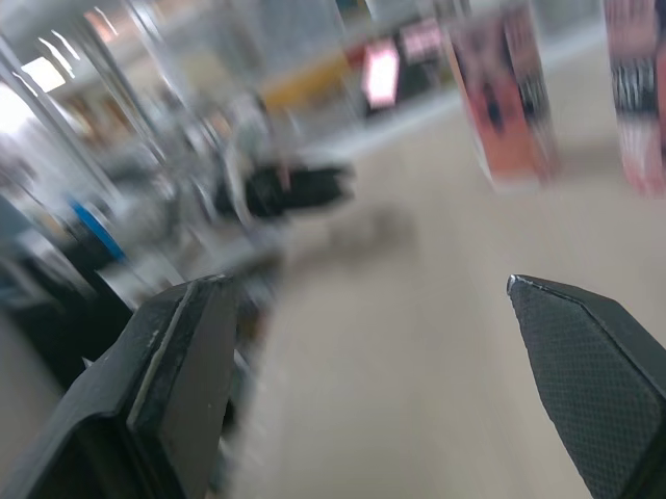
farther target (the spot at (524,288), the spot at (616,450))	the spot at (524,288)
farther target (the spot at (634,479), the spot at (524,167))	the spot at (524,167)
farther target (the spot at (297,206), the spot at (618,373))	the spot at (297,206)
